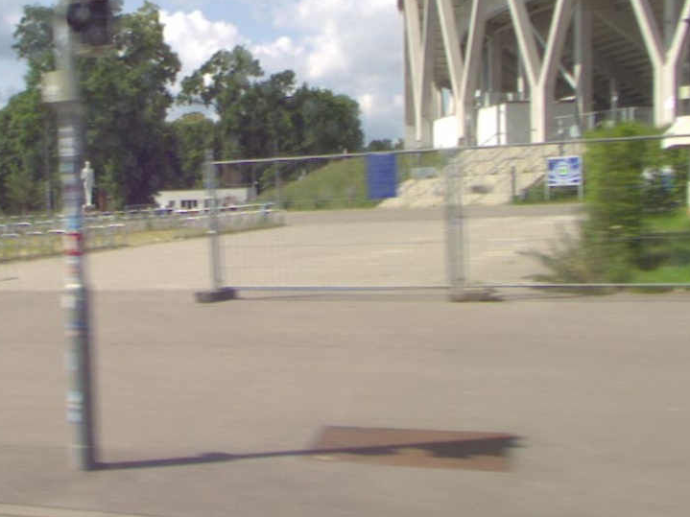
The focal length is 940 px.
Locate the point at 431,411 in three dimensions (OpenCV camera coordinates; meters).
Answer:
(0.61, 1.12, 7.37)

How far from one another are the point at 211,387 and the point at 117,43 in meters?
3.61

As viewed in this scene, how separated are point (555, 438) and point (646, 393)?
1.65 meters

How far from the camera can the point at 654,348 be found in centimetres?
993

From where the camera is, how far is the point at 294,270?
19.5 metres

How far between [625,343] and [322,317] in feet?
12.2

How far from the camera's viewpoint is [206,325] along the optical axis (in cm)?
1178

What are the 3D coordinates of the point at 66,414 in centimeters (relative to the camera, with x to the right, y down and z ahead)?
(-223, 121, 730)

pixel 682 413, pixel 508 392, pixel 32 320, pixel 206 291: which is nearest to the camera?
pixel 682 413

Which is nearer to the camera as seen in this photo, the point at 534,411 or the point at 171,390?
the point at 534,411

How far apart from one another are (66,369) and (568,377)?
461 cm

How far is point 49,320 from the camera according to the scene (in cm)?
1253

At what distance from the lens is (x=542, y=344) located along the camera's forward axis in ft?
33.4

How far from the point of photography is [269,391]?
8052 millimetres

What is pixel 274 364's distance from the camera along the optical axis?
30.4ft

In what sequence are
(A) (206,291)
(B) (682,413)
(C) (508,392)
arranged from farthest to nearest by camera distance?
(A) (206,291) → (C) (508,392) → (B) (682,413)

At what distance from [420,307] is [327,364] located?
4.00 m

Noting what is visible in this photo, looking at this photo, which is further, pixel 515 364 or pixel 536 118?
pixel 536 118

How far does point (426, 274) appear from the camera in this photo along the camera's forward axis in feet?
57.5

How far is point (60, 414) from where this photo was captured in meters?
7.25

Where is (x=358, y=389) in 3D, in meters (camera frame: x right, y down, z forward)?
(0.08, 1.07, 8.09)

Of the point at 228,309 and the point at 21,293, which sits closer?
the point at 228,309

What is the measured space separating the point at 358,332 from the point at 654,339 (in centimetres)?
302
